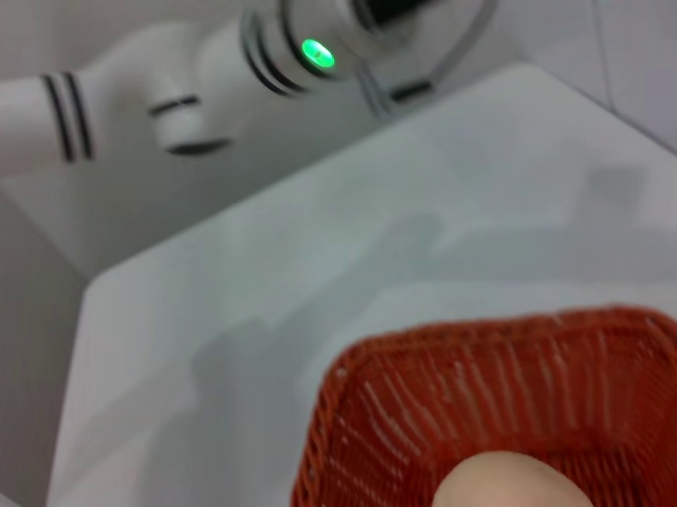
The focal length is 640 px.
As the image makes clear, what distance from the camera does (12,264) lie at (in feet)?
3.912

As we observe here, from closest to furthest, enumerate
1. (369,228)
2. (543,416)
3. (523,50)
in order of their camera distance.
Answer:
(543,416) < (369,228) < (523,50)

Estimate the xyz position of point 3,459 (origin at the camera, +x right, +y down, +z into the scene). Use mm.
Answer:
(-569, 342, 1075)

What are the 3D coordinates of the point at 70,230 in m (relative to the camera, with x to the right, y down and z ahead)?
(-0.531, -0.047, 1.246)

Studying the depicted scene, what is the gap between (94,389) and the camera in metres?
0.838

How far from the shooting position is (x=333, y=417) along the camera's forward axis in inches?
19.98

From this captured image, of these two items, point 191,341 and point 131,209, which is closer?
point 191,341

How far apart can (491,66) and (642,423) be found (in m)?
0.726

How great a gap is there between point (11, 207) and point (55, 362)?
30.7 centimetres

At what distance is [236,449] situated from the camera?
26.16 inches

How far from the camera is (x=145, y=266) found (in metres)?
1.031

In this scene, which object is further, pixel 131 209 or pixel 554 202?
pixel 131 209

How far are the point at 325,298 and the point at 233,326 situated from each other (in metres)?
0.128

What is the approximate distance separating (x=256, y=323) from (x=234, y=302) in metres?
0.068

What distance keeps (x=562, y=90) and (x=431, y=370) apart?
21.90 inches

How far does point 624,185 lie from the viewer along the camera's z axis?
2.367 ft

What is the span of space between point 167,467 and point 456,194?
0.477 m

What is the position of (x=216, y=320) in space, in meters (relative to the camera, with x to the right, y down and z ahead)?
(-0.171, 0.087, 0.846)

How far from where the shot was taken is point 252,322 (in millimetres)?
812

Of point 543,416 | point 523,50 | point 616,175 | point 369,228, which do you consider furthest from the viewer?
point 523,50

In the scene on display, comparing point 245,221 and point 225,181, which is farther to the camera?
point 225,181

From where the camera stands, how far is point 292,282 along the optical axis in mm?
841

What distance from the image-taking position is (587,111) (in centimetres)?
85.2
